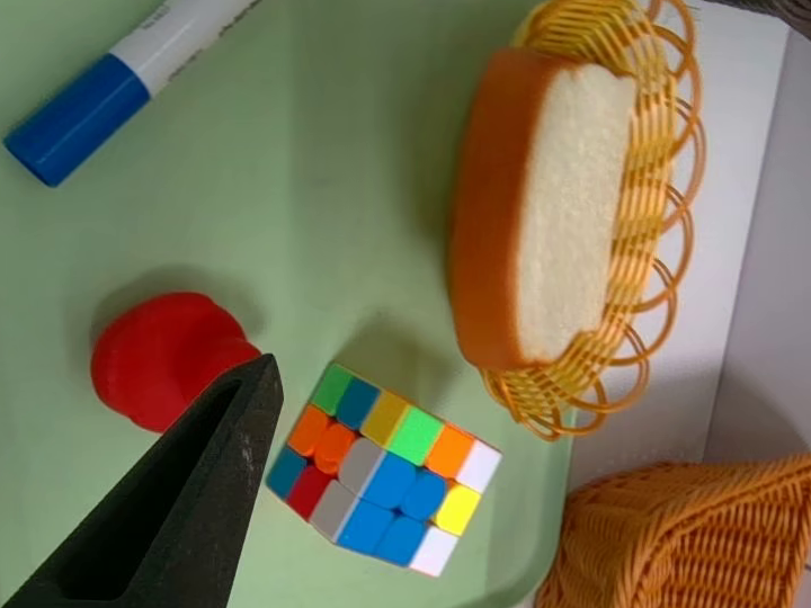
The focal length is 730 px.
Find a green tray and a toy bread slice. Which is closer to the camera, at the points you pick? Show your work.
Green tray: pixel (308, 134), depth ≈ 25.4 cm
Toy bread slice: pixel (544, 213), depth ≈ 22.0 cm
Comparison: 22.0 < 25.4
Closer to the camera: toy bread slice
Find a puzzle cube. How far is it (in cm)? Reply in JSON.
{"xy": [381, 472], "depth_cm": 25.2}
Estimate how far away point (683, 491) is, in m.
0.37
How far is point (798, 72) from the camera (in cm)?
43.2
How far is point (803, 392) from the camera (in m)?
0.46
